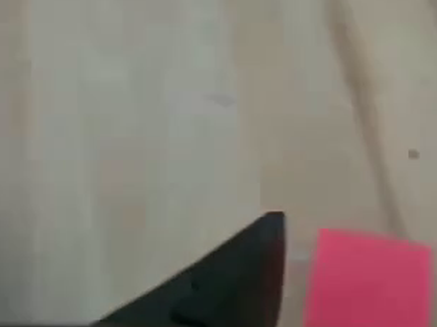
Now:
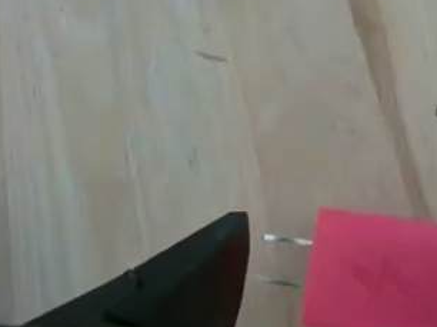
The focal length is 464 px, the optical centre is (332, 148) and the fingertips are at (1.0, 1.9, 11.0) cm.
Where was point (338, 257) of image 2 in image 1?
[337, 269]
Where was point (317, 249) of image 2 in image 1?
[319, 262]
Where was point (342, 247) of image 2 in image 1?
[339, 261]
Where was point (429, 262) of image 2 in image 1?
[408, 273]
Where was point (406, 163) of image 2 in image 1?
[386, 196]
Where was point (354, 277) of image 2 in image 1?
[350, 286]
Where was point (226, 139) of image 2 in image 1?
[233, 169]
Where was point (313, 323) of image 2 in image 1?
[316, 324]
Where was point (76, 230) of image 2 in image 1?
[95, 244]
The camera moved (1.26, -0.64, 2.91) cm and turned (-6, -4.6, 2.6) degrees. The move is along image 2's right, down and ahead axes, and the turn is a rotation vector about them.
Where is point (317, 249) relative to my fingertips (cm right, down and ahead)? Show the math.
In image 1: (319, 262)
Lens distortion: small
Without the rotation = (319, 262) rotated by (6, 4.6, -2.6) degrees = (360, 211)
Parallax in x = 360 − 317 = 43 px
Pixels from centre = 360 − 332 = 28 px
Depth = (focal length × move right − pixels from centre × move ahead) / parallax = (464 × 1.26 − 28 × 2.91) / 43 = (584.64 − 81.48) / 43 = 503.16 / 43 = 11.7 cm
Right of the camera = (x − centre x) × depth / focal length = (317 − 332) × 11.7 / 464 = -0.4 cm
Down from the camera = (y − centre y) × depth / focal length = (249 − 148) × 11.7 / 464 = 2.5 cm
Offset = (right, down, depth) − fingertips = (-0.4, 2.5, 11.7) − (1.0, 1.9, 11.0) = (-1.4, 0.6, 0.7) cm
Between the fingers? yes
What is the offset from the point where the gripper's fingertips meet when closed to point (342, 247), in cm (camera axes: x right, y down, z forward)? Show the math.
In image 1: (339, 261)
Lens distortion: small
Without the rotation = (339, 261) rotated by (6, 4.6, -2.6) degrees = (380, 210)
Parallax in x = 380 − 342 = 38 px
Pixels from centre = 380 − 332 = 48 px
Depth = (focal length × move right − pixels from centre × move ahead) / parallax = (464 × 1.26 − 48 × 2.91) / 38 = (584.64 − 139.68) / 38 = 444.96 / 38 = 11.7 cm
Right of the camera = (x − centre x) × depth / focal length = (342 − 332) × 11.7 / 464 = 0.3 cm
Down from the camera = (y − centre y) × depth / focal length = (247 − 148) × 11.7 / 464 = 2.5 cm
Offset = (right, down, depth) − fingertips = (0.3, 2.5, 11.7) − (1.0, 1.9, 11.0) = (-0.7, 0.6, 0.7) cm
Between the fingers? yes
